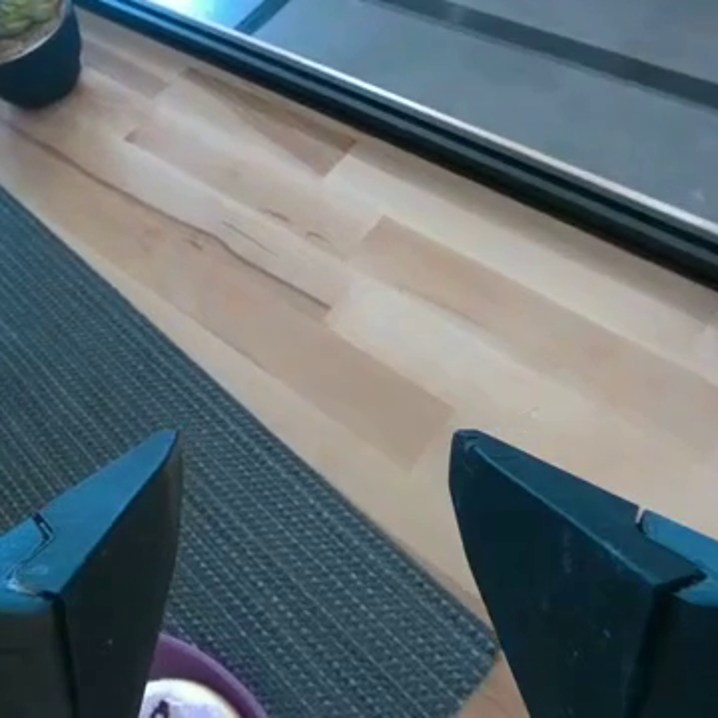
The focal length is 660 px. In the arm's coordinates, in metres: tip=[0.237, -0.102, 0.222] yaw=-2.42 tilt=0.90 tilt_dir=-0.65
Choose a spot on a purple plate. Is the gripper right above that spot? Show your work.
Purple plate: at (180, 661)
Where the gripper would land: (412, 633)
Error right in the image ≈ -0.102 m
Error up in the image ≈ -0.013 m
Image right, in the arm's axes = (cos(yaw), sin(yaw)) = (cos(-2.42), sin(-2.42)) = (-0.751, -0.661)
Image up, in the arm's axes = (-sin(yaw), cos(yaw)) = (0.661, -0.751)
Move = error right · image right + error up · image up = -0.102 · (-0.751, -0.661) + (-0.013) · (0.661, -0.751) = (0.068, 0.077) m
Goal = tip + move = (0.237, -0.102) + (0.068, 0.077) = (0.305, -0.025) m
Distance to move = √(0.068² + 0.077²) = 0.103 m
Lined up (within 0.02 m)? 0.103 ≥ 0.02, so no
